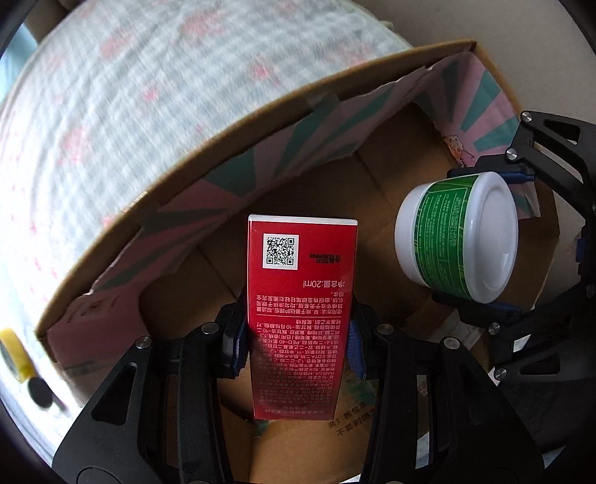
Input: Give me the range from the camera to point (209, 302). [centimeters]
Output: 14 cm
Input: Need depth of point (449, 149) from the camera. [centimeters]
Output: 15 cm
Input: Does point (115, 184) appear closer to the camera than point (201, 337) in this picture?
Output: no
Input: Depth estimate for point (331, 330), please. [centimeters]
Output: 8 cm
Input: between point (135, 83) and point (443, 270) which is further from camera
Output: point (135, 83)
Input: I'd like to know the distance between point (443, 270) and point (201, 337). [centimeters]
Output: 10 cm
